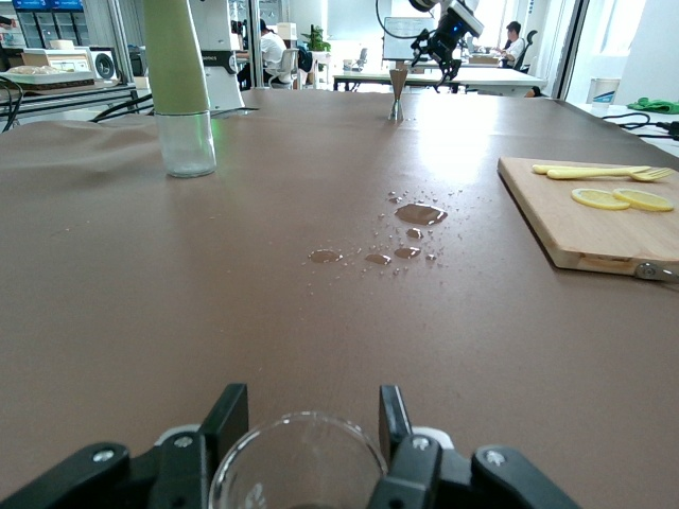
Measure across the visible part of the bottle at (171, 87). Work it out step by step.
Actual span ≈ 6.9 cm
Edges: (151, 91), (206, 82)
Apparent span = √((206 − 151)² + (91 − 82)²) = 56 px
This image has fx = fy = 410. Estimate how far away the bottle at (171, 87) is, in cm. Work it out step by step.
Depth = focal length × actual span / apparent span = 410 × 6.9 / 56 = 50.5 cm
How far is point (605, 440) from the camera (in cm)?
19.4
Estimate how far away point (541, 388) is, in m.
0.22
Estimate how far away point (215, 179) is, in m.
0.56
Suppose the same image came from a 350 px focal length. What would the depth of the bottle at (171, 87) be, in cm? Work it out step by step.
Depth = focal length × actual span / apparent span = 350 × 6.9 / 56 = 43.1 cm
